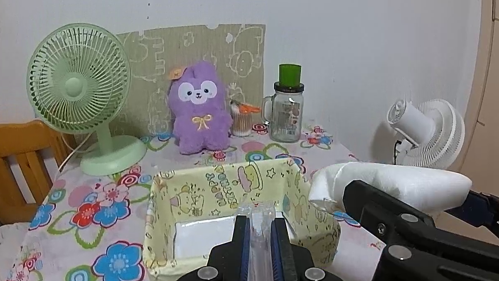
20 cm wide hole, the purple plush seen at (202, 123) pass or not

yes

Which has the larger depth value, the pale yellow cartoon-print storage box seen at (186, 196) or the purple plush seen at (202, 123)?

purple plush

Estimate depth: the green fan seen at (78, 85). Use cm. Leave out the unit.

35.1

